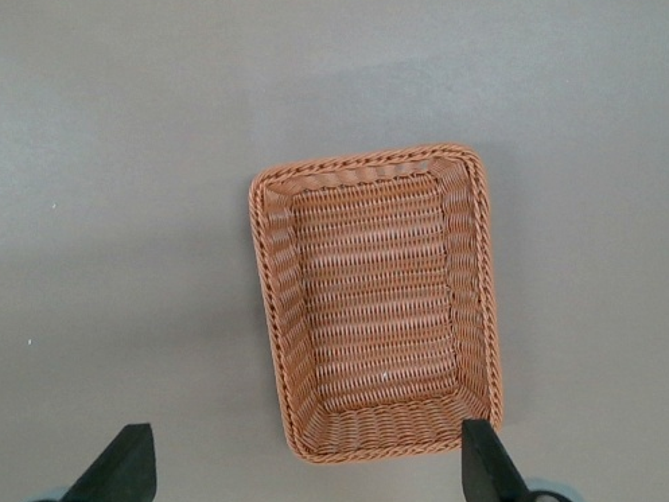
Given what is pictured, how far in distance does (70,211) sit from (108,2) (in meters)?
0.24

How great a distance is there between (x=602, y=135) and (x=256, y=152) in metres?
0.39

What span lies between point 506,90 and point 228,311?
1.327ft

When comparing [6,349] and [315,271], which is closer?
[315,271]

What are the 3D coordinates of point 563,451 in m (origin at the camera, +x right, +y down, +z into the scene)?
(0.285, 0.249, 0.643)

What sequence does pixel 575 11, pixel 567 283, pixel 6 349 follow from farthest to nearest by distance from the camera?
pixel 6 349
pixel 567 283
pixel 575 11

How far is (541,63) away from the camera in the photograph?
1.814 ft

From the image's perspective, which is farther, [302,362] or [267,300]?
[302,362]

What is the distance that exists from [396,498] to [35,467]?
1.515 feet

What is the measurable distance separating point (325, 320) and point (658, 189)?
1.338 feet

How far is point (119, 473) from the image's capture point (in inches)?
4.97

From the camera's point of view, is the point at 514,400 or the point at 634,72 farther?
the point at 514,400

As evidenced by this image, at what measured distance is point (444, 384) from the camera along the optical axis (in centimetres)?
62.9

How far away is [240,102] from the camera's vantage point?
0.57 metres

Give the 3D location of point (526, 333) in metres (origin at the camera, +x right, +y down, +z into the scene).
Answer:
(0.228, 0.097, 0.614)

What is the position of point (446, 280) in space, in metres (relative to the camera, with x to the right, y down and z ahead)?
(0.129, 0.034, 0.601)

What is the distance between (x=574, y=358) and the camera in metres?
0.62

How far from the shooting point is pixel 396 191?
1.914 feet

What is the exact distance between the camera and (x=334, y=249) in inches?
23.62

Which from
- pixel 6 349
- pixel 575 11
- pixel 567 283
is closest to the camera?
pixel 575 11

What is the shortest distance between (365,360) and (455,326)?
114 millimetres

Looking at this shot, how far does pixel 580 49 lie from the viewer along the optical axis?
0.55m

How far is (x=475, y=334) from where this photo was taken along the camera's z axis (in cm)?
57.4
